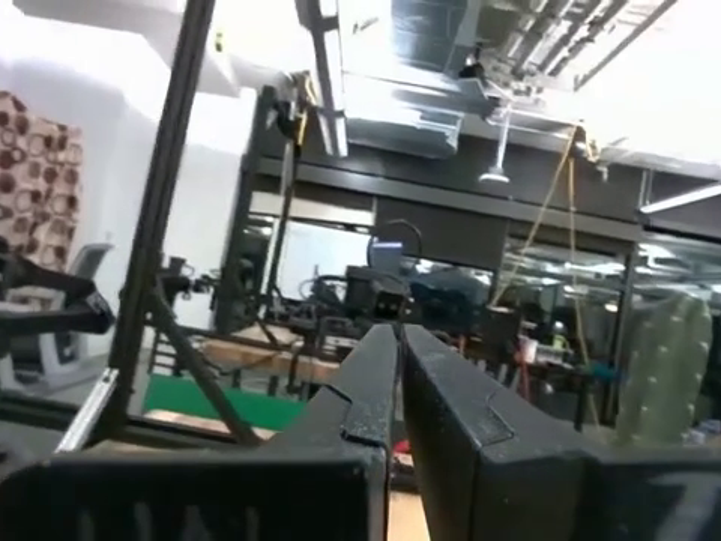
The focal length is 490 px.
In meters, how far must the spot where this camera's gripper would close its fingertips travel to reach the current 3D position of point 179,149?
0.786

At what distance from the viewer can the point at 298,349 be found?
201.2 centimetres

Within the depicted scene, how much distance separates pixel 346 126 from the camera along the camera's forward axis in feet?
17.148

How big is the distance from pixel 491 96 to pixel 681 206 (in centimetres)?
236.8

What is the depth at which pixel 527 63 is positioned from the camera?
13.316 ft

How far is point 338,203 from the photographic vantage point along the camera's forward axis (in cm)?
526.0

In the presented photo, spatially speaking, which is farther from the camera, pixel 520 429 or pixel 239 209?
pixel 239 209

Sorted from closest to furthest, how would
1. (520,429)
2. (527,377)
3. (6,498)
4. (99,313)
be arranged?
(6,498) → (520,429) → (99,313) → (527,377)

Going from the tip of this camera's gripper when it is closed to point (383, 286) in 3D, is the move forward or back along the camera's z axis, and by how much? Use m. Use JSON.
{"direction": "forward", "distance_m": 0.557}

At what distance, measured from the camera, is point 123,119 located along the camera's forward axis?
3.949m

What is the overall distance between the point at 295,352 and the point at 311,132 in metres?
3.908

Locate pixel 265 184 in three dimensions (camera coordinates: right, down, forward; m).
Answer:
(-0.928, -0.842, 4.796)

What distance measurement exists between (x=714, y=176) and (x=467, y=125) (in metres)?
2.553

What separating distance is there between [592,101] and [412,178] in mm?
1852

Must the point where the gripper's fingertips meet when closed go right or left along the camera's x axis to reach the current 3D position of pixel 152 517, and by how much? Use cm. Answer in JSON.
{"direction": "left", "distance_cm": 2.6}

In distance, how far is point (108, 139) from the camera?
387.6 cm

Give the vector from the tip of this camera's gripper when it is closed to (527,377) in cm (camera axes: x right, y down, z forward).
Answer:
(161.8, 102.4, 464.0)

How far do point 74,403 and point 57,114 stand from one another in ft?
11.989

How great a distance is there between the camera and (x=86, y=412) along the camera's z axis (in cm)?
68.5

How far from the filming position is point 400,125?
5026 millimetres

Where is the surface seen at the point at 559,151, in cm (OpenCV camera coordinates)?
(212.5, -127.4, 521.1)

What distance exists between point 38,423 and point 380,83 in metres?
4.523

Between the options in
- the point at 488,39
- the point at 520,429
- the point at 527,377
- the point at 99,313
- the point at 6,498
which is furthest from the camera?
the point at 527,377

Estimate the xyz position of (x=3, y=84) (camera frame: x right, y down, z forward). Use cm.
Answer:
(-249.4, -129.8, 341.0)

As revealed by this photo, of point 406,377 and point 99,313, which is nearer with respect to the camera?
point 406,377

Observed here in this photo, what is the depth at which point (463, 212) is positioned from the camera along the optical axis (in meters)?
5.141

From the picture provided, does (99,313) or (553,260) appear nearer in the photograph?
(99,313)
